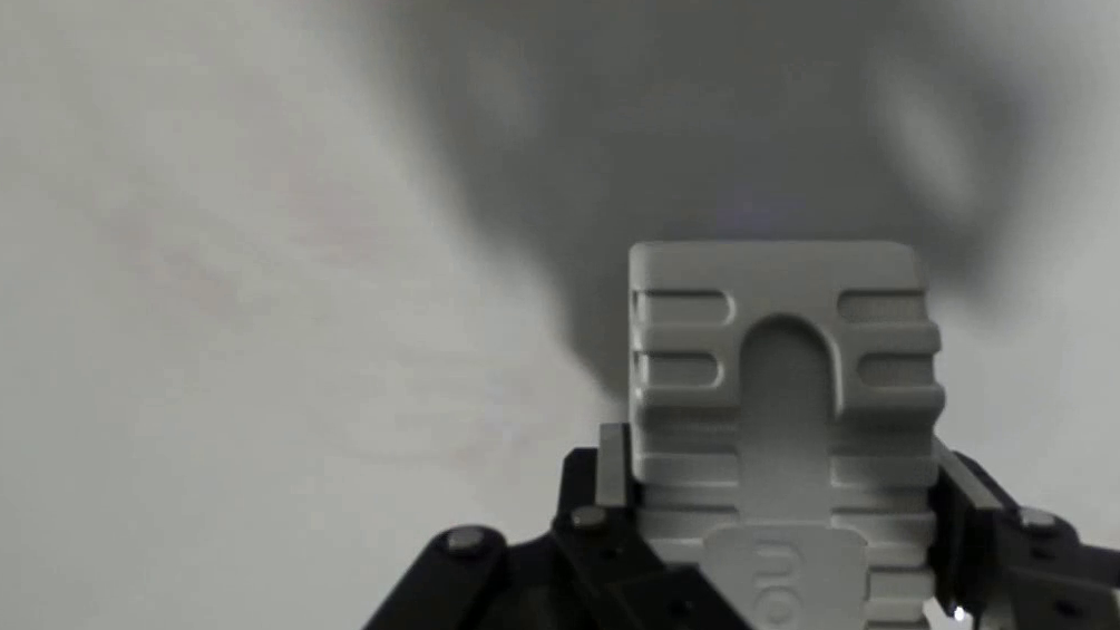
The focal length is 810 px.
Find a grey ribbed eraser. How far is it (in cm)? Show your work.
Pixel: (788, 396)
Opposite edges: (631, 443), (932, 443)
Span in the image = 932 - 631 = 301 px
Actual span ≈ 5.4 cm
Distance = focal length · actual span / span in the image = 810 · 5.4 / 301 = 14.5 cm
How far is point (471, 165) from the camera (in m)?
0.178
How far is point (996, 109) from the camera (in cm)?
16.8
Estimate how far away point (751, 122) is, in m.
0.172
